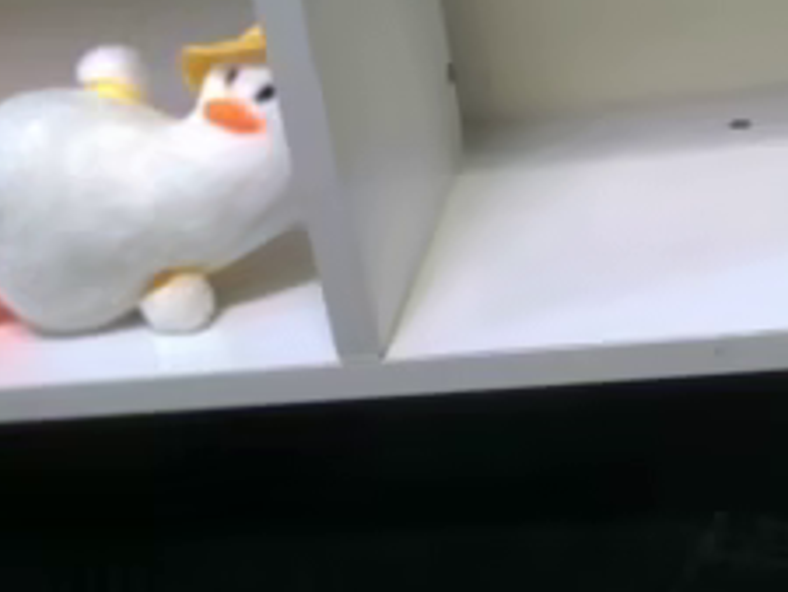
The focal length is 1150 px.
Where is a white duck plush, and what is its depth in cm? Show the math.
Location: (120, 197)
Edges: (41, 93), (73, 329)
Size in pixels = sqrt((73 - 41)**2 + (329 - 93)**2) = 238 px
Physical size ~ 7.3 cm
Depth = focal length * physical size / size in pixels = 1150 * 7.3 / 238 = 35.3 cm
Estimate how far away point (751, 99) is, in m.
0.47
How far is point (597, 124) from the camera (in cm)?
47.9
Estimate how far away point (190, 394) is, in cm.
33.6
